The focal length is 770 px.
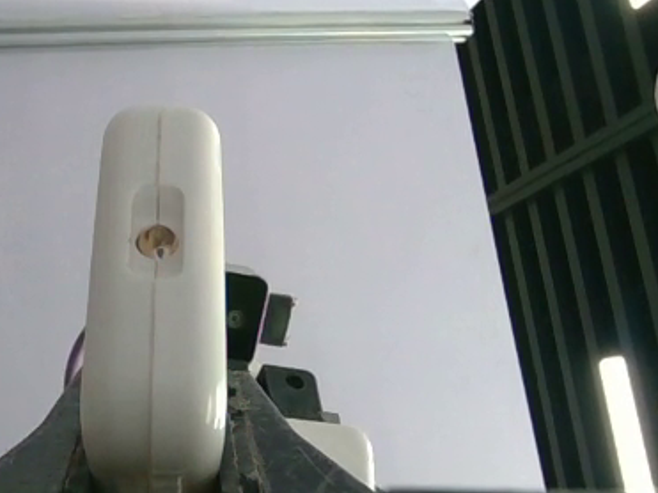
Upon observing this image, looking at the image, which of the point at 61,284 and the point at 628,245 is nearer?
the point at 61,284

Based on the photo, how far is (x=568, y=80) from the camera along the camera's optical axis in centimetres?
265.9

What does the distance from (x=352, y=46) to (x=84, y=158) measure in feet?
1.335

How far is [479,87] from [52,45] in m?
2.437

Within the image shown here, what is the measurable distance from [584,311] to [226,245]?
77.25 inches

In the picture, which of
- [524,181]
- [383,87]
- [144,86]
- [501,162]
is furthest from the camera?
[501,162]

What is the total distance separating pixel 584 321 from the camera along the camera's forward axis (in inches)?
106.05

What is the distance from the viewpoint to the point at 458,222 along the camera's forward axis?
1081 mm

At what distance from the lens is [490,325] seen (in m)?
1.058

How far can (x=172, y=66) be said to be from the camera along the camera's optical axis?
998 millimetres

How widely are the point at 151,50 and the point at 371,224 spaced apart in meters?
0.368

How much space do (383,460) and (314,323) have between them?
18.7cm

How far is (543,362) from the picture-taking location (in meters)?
2.959

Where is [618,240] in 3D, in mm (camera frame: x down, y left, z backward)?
(-14, -865, -2556)

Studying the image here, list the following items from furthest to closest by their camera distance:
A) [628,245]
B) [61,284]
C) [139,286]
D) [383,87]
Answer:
[628,245]
[383,87]
[61,284]
[139,286]

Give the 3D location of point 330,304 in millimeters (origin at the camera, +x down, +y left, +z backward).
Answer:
(74, 2, -990)

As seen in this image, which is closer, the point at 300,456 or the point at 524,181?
the point at 300,456

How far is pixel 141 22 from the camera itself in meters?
0.972

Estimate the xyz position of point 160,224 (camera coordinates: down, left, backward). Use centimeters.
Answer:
(-0.3, 2.2, -9.7)

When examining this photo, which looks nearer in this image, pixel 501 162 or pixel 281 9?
pixel 281 9

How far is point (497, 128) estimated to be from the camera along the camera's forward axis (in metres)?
3.097

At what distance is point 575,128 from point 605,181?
201mm

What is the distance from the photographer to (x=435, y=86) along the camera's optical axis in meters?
1.125
